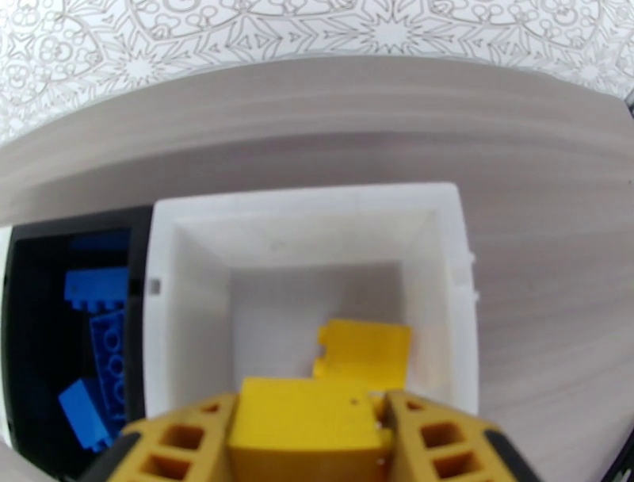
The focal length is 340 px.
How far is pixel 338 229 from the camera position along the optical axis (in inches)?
5.35

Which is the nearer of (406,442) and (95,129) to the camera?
(406,442)

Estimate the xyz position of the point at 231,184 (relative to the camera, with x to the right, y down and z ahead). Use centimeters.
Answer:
(-5.5, -3.9, 21.2)

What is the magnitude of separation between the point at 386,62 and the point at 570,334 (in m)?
0.25

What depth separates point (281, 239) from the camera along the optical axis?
5.65 inches

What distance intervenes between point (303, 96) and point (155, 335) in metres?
0.19

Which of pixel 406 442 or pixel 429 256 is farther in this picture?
pixel 429 256

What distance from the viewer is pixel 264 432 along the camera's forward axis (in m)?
0.07

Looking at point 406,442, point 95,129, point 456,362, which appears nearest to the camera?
point 406,442

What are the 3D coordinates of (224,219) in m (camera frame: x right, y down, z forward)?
(-0.034, -0.009, 0.122)

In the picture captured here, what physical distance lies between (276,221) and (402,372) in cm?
8.7

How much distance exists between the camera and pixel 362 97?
22.4 centimetres

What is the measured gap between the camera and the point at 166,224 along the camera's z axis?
121 mm

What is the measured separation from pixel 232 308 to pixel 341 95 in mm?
166

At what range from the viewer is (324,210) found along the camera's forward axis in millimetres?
119

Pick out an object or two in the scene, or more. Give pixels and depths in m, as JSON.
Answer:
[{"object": "yellow studded plastic brick", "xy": [302, 415], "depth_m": 0.077}]

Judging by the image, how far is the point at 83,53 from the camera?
219 mm

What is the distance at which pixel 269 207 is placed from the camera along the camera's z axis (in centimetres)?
12.0
